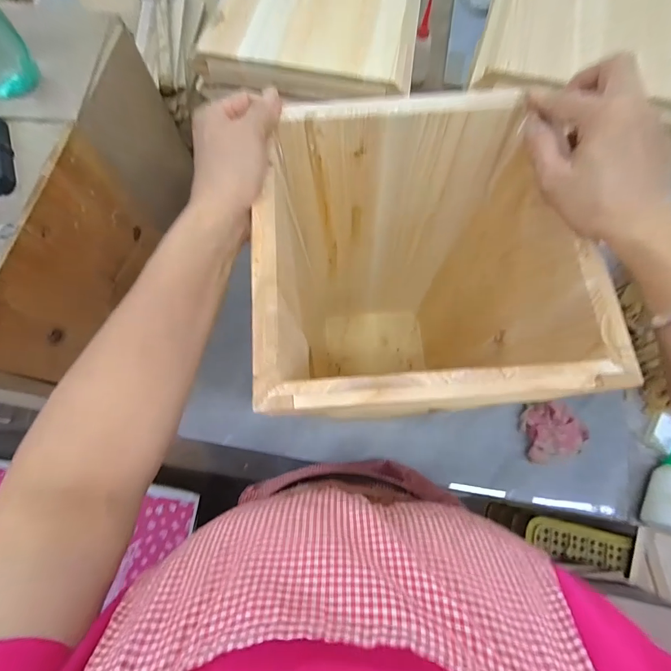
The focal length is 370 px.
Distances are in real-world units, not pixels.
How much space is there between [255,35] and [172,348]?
1.243 ft

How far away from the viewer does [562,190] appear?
270mm

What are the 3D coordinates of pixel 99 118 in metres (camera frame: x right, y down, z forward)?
(-0.298, -0.274, 0.472)

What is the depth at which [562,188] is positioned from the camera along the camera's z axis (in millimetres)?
269

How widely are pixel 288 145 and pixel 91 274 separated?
0.34 metres

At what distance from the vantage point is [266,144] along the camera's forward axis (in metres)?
0.30

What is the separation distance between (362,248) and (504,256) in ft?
0.61

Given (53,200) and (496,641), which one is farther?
(53,200)

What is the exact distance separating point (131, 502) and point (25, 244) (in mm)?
317

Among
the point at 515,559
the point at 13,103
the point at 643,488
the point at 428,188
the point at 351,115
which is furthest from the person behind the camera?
the point at 643,488

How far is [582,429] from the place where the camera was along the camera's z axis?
25.41 inches

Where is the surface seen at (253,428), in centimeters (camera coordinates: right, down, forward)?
(-14.8, 16.9, 67.8)

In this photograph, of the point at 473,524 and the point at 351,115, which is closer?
the point at 473,524

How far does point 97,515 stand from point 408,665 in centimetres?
19.8

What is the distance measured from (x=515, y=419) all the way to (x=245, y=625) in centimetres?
62.4

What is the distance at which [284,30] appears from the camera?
0.43 meters

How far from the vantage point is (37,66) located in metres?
0.46

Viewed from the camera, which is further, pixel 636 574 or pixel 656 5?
pixel 636 574

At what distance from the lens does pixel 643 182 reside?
0.804 ft

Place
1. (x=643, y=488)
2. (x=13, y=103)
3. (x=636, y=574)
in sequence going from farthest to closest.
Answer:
1. (x=636, y=574)
2. (x=643, y=488)
3. (x=13, y=103)

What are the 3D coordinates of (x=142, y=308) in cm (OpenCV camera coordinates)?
(-13.6, -1.9, 26.3)

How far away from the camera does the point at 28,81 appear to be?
451 millimetres

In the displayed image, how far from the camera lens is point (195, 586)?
0.19 metres
